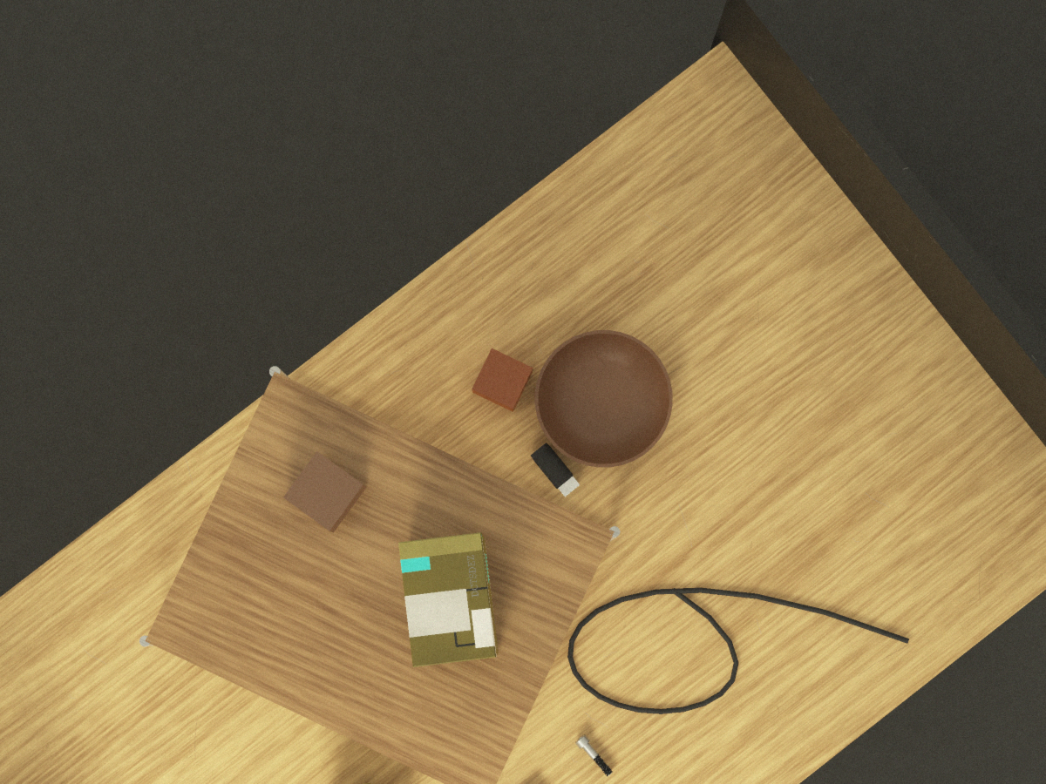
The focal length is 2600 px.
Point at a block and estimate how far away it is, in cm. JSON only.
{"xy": [502, 380], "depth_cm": 229.2}
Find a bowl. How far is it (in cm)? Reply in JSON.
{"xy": [603, 398], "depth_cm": 232.7}
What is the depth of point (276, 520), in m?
2.13
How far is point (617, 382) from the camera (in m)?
2.33
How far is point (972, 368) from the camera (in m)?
2.33
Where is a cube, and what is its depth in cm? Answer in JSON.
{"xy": [324, 492], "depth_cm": 208.4}
